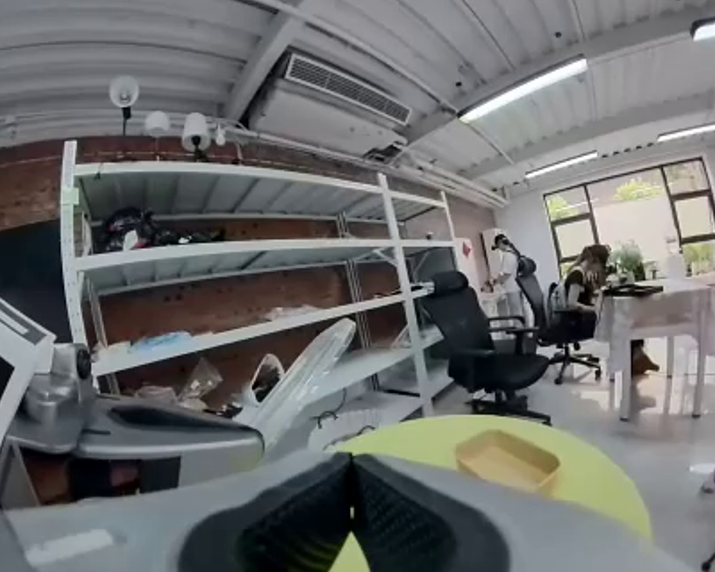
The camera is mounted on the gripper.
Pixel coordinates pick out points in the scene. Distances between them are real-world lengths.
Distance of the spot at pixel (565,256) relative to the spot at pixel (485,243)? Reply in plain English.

The distance of the spot at pixel (485,243) from the spot at pixel (565,256) is about 6 feet.

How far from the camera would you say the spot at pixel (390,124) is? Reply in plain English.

The spot at pixel (390,124) has a depth from the camera of 8 feet.

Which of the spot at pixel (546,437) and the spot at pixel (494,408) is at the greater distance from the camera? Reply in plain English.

Of the spot at pixel (546,437) and the spot at pixel (494,408), the one with the larger depth is the spot at pixel (494,408).

